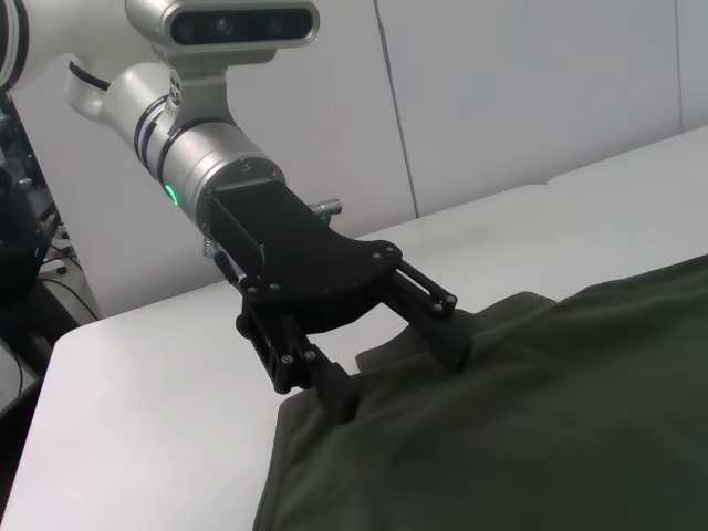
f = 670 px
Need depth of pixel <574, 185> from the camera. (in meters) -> 0.793 m.
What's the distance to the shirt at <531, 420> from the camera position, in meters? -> 0.405 m.
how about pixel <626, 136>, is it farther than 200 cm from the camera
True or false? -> False.
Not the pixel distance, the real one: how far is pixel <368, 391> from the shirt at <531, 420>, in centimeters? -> 11.5 cm.
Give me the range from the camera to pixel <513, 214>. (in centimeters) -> 75.3 cm.
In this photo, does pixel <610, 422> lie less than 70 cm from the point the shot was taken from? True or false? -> True.
